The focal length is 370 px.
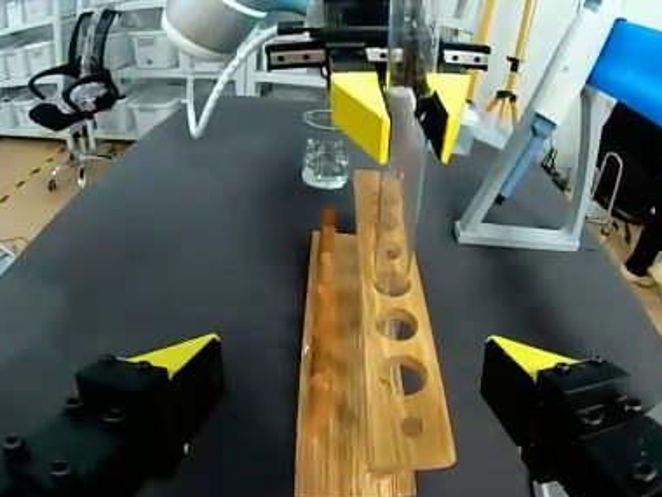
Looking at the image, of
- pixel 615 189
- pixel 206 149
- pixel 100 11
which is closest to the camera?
pixel 206 149

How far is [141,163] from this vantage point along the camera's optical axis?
18.27 inches

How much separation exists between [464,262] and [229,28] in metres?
0.339

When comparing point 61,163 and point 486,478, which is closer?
point 486,478

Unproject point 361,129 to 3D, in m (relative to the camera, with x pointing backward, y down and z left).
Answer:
(-0.141, -0.047, -0.012)

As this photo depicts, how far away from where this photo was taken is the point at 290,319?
0.284m

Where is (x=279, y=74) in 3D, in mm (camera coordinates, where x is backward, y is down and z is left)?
(-1759, -904, 281)

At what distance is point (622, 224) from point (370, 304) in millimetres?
2561

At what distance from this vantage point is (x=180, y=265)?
0.318 meters

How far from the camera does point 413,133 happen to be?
140 millimetres

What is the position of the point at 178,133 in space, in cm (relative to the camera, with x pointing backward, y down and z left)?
(-55.2, -18.4, 25.6)

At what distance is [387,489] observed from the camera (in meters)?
0.172

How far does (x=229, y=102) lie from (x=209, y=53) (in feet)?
1.241

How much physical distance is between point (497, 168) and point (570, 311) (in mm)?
164

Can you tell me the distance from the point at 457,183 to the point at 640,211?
1.267m

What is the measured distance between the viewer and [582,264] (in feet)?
1.186

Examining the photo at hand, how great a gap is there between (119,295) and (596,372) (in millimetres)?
326

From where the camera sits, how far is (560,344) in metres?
0.271

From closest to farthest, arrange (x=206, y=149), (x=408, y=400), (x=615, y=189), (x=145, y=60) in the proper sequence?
(x=408, y=400)
(x=206, y=149)
(x=615, y=189)
(x=145, y=60)

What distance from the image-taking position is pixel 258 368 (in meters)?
0.247

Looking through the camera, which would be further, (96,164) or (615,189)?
(96,164)

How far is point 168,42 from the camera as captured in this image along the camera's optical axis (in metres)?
1.633

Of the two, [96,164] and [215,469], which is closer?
[215,469]
